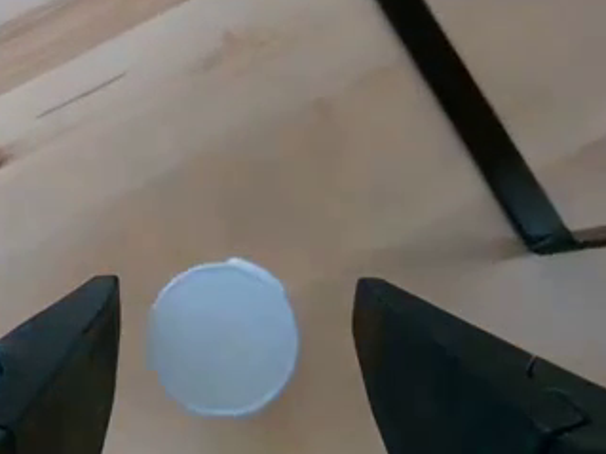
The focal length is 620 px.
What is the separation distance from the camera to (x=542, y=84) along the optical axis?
17.9 centimetres

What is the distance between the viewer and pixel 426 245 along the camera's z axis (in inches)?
6.73

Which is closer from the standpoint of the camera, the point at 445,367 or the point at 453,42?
the point at 445,367

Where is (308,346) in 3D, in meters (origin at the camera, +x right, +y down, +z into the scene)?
(0.001, 0.031, 0.165)

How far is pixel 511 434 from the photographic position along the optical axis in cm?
7.0

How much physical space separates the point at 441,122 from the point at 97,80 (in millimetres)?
96

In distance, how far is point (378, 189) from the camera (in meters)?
0.172

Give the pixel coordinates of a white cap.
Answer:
[227, 337]

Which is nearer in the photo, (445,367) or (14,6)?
(445,367)

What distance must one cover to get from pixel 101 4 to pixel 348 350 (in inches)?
4.71

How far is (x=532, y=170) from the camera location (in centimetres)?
17.6

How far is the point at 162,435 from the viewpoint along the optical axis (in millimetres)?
159

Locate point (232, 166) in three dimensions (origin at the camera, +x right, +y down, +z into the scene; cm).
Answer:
(-2.0, -1.7, 16.9)

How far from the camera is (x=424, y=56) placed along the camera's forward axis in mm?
177

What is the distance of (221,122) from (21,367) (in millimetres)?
113

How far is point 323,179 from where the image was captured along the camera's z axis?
0.560ft

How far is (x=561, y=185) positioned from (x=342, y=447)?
0.294ft
